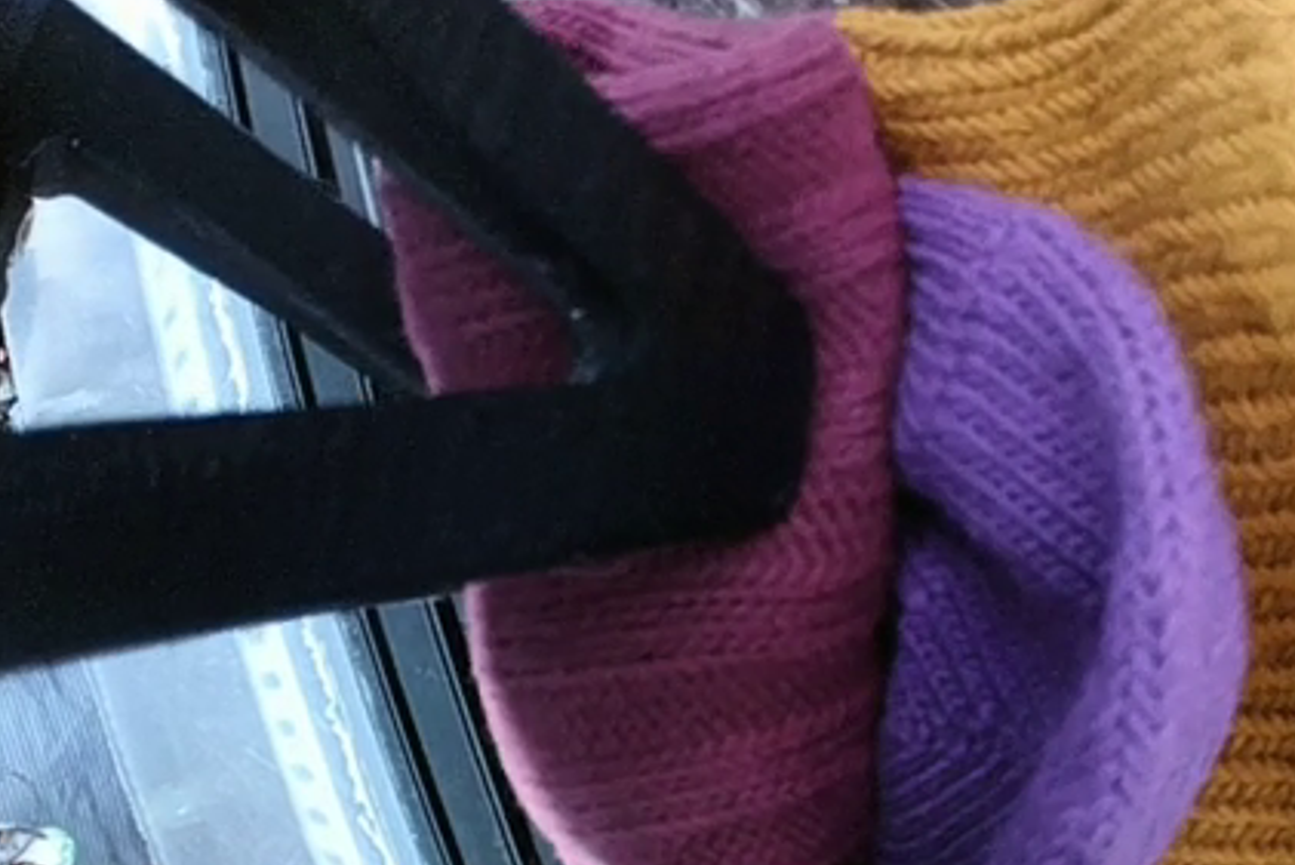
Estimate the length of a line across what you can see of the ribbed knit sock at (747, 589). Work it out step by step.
Physical size ≈ 2.3 cm
Edges: (553, 575), (884, 599)
Size in the image = √((884 - 553)² + (599 - 575)²) = 332 px
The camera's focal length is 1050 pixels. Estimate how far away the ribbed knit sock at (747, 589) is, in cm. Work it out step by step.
Distance = focal length · physical size / size in the image = 1050 · 2.3 / 332 = 7.3 cm
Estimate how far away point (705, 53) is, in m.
0.07
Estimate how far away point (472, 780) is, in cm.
16.3
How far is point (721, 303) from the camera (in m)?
0.07
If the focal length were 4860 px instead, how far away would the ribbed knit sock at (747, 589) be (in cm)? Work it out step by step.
Distance = focal length · physical size / size in the image = 4860 · 2.3 / 332 = 33.7 cm
